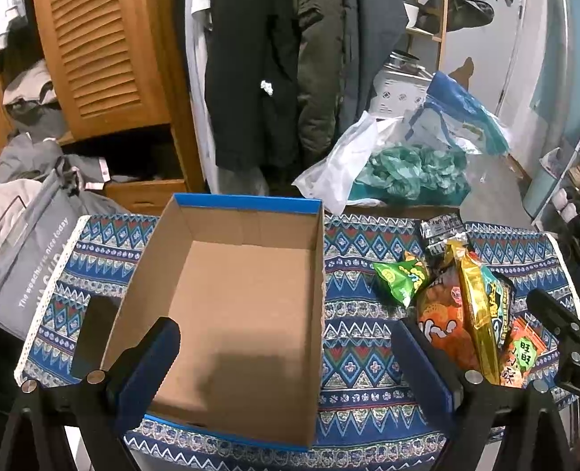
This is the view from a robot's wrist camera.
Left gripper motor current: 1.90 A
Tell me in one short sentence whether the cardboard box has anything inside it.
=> No, the cardboard box is empty.
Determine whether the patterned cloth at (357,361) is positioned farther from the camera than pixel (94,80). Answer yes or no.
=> No
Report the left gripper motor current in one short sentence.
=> The left gripper motor current is 1.90 A.
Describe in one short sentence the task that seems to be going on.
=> The robot seems to be about to pack the snack packets into the box.
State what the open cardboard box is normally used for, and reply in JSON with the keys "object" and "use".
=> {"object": "open cardboard box", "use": "holding, storing or carrying items"}
